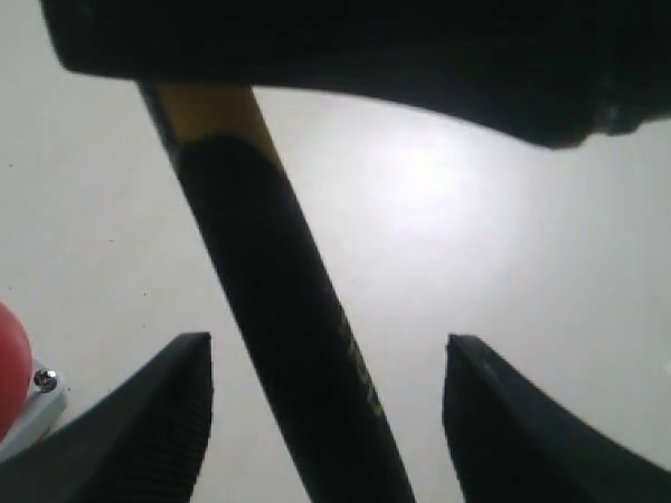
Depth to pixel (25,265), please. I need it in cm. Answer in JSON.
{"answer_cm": 29.6}
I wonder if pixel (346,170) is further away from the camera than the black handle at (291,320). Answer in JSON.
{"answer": true}
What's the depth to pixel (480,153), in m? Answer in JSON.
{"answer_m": 0.475}
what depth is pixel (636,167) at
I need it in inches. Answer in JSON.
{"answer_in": 21.0}
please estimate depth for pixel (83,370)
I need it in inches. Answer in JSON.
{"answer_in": 10.7}
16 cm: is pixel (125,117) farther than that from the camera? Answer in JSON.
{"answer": true}
